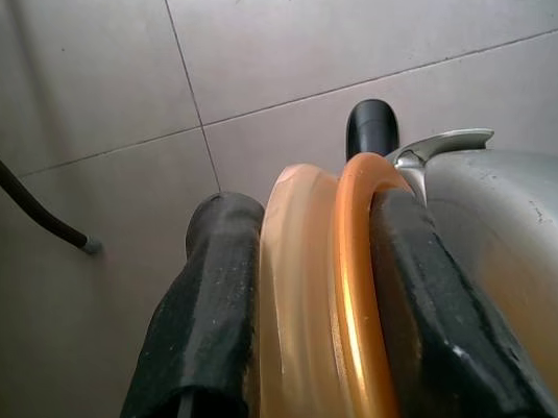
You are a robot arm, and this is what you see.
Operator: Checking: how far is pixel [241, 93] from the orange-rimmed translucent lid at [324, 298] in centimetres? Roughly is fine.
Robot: about 58 cm
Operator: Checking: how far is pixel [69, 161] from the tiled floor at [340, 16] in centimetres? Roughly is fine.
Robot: about 47 cm
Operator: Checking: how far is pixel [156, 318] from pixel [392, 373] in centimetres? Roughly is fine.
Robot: about 4 cm
